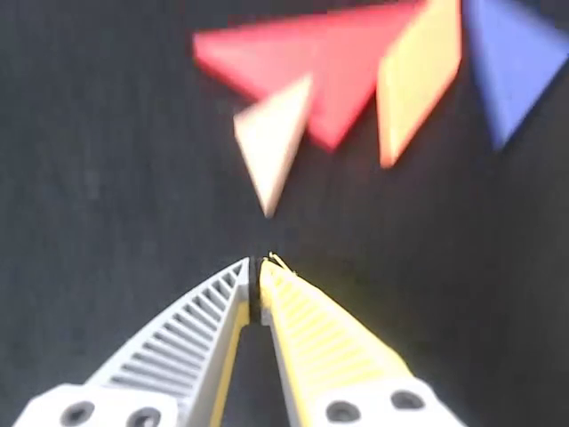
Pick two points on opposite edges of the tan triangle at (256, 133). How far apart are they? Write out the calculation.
Actual size ≈ 2.8 cm
Edge pixels: (234, 126), (297, 148)
Size in the image = √((297 - 234)² + (148 - 126)²) = 67 px
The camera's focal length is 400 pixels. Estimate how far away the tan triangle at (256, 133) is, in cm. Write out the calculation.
Distance from the camera = focal length × actual size / size in the image = 400 × 2.8 / 67 = 16.7 cm
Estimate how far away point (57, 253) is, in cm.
15.4
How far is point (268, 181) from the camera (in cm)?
15.5
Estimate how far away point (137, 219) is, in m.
0.16
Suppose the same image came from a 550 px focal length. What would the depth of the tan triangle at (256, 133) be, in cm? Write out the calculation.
Distance from the camera = focal length × actual size / size in the image = 550 × 2.8 / 67 = 23.0 cm
